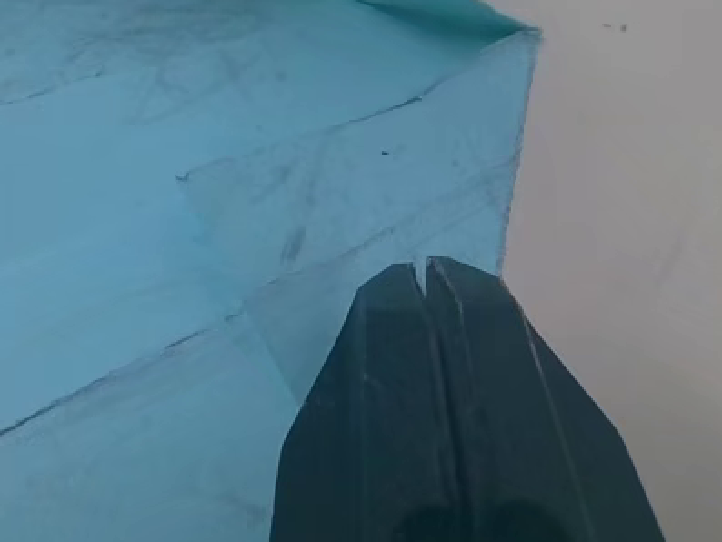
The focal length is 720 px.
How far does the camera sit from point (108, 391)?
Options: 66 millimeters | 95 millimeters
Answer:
95 millimeters
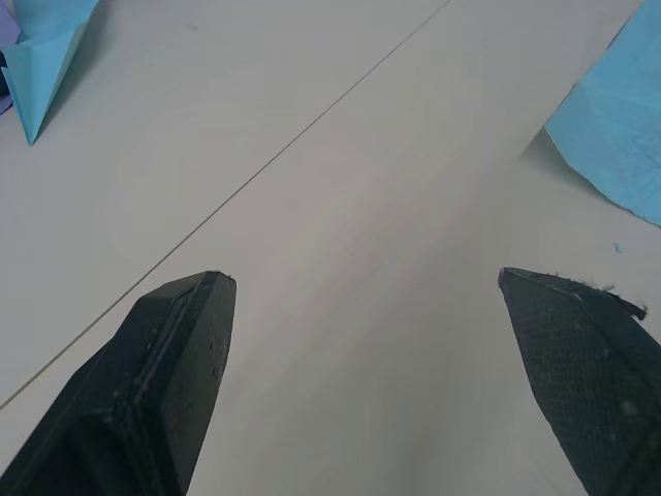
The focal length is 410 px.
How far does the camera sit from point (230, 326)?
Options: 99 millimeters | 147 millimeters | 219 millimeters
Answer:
99 millimeters
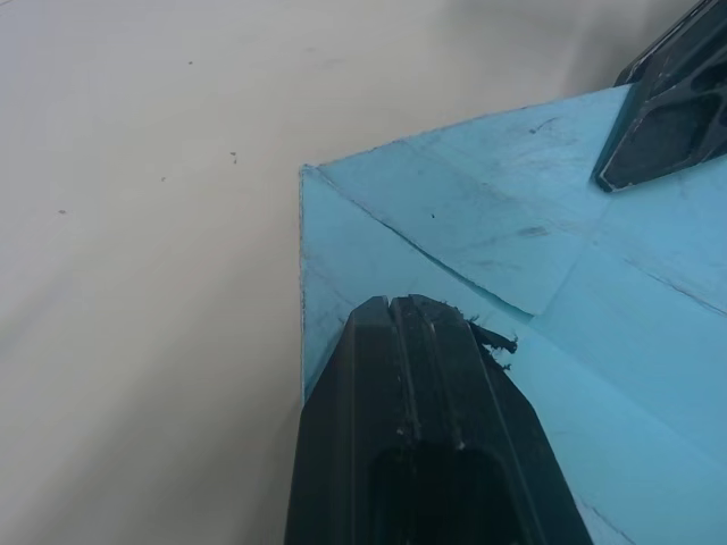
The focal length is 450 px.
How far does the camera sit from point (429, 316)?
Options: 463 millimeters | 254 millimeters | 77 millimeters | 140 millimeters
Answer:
77 millimeters
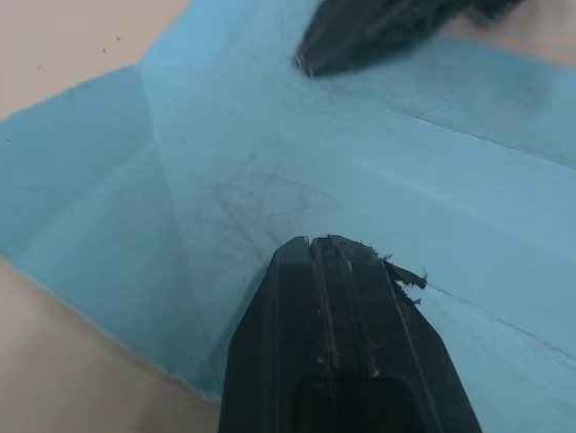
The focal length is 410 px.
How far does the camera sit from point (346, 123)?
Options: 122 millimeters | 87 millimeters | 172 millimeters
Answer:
122 millimeters
